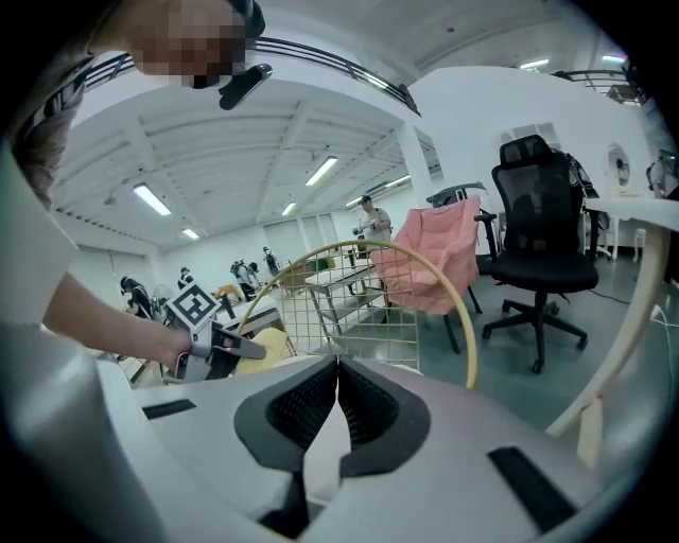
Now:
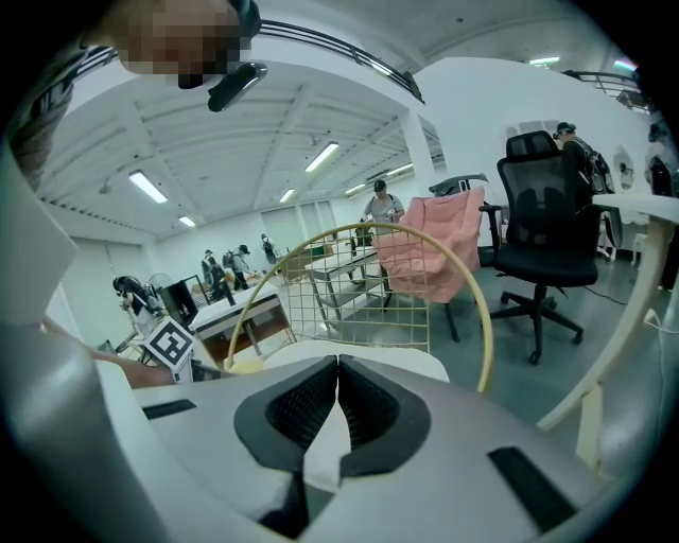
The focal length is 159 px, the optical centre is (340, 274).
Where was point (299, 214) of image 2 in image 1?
[301, 227]
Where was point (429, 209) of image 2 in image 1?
[426, 220]
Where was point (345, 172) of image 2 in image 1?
[345, 185]
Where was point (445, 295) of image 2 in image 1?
[443, 306]
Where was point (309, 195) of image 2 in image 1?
[310, 208]
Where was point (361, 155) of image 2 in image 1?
[360, 168]
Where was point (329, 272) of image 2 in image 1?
[328, 284]
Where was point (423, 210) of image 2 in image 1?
[420, 221]
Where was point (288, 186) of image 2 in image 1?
[289, 199]
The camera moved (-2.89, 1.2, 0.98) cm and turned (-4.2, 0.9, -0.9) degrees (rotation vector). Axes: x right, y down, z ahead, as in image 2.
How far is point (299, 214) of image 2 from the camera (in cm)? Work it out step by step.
In image 1: (301, 227)
Lens distortion: small
Corrected for the turn = (301, 227) rotated by (4.2, -0.9, 0.9) degrees = (298, 213)
Parallax in x = 298 - 299 = -1 px, too small to triangulate
Estimated depth ≈ 503.0 cm
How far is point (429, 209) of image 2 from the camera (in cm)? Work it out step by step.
In image 1: (426, 220)
Lens distortion: too large to triangulate
Estimated depth ≈ 118.8 cm
